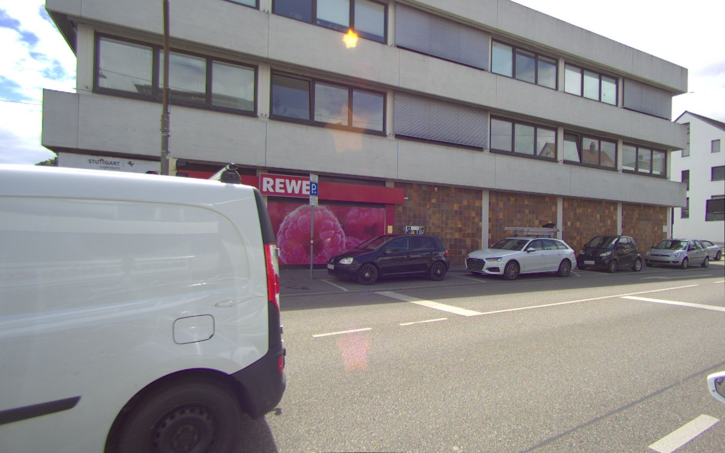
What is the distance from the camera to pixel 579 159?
2121 cm

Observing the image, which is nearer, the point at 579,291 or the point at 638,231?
the point at 579,291

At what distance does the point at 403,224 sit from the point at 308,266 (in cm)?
1332

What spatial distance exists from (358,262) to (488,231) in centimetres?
948

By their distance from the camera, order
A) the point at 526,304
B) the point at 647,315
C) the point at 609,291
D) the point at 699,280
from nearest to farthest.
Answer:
the point at 647,315, the point at 526,304, the point at 609,291, the point at 699,280

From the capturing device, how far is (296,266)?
245 cm

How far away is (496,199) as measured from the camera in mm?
18202

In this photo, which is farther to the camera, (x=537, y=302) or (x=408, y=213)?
(x=408, y=213)

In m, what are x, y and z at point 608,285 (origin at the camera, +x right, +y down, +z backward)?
(7.15, 1.60, -10.93)

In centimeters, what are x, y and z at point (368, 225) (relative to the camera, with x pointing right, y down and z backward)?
(13, -13, -1524)

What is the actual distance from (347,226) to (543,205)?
11286mm

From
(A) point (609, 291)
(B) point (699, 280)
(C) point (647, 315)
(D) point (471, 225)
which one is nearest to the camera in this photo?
(C) point (647, 315)

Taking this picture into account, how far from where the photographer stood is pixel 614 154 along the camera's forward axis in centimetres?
2236

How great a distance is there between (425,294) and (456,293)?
78cm

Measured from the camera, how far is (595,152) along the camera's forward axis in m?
21.7

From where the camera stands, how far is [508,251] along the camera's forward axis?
1281cm

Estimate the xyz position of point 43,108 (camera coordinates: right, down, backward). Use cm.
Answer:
(-884, -320, -1021)

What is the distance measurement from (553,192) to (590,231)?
3832mm

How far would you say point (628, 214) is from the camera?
2292 centimetres

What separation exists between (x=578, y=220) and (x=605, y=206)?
262cm

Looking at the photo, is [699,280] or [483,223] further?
[483,223]

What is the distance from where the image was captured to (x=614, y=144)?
22.4 meters

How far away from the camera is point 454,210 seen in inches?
673
